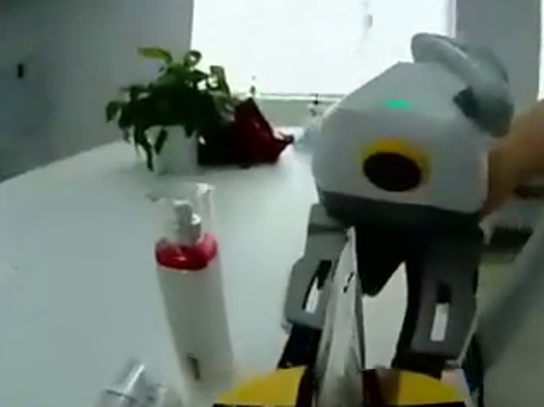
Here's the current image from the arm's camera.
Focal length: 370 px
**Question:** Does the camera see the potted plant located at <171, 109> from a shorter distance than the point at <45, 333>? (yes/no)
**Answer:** No.

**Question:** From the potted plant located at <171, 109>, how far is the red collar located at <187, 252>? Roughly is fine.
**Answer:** 764 mm.

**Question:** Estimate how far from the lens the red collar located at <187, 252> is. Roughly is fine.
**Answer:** 233 mm.

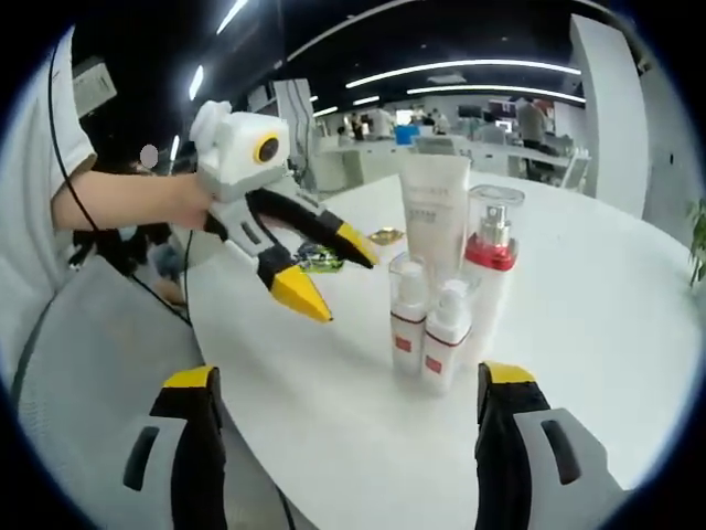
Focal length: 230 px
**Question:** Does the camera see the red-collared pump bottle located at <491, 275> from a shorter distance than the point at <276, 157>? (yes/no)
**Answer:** Yes.

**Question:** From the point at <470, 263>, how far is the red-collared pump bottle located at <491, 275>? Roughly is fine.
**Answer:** 18 mm.

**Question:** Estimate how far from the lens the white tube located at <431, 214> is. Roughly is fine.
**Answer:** 166 mm.

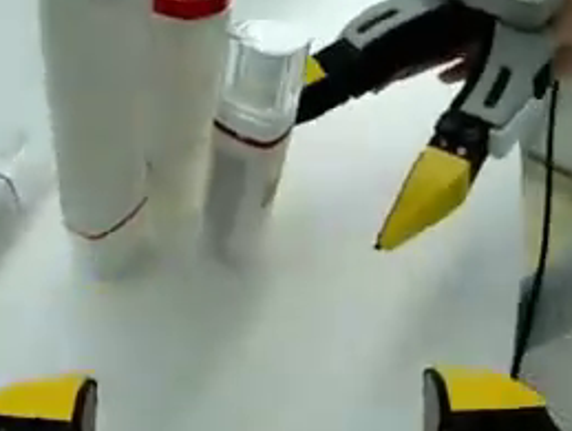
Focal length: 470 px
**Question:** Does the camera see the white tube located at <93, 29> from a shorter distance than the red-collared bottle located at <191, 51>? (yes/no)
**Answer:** Yes.

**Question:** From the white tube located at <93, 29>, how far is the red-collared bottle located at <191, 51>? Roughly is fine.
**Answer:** 56 mm.

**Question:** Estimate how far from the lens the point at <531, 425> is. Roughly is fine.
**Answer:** 81 mm.

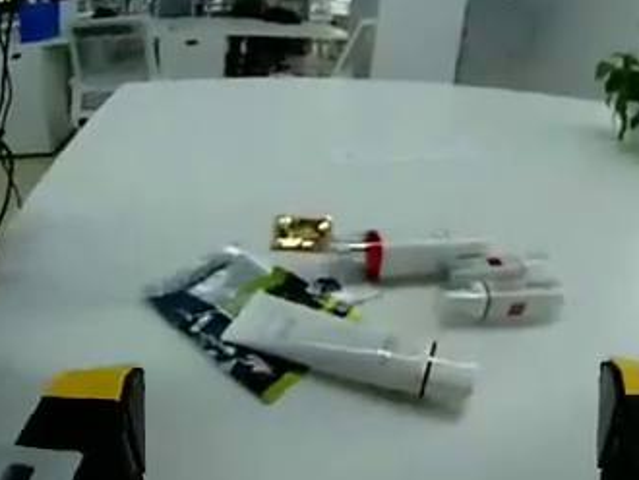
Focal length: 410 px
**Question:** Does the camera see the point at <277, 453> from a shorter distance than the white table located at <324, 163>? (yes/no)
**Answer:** Yes.

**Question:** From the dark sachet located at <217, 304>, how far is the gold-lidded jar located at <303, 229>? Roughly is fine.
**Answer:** 150 mm.

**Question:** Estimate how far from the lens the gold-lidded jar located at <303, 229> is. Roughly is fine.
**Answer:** 462 mm.

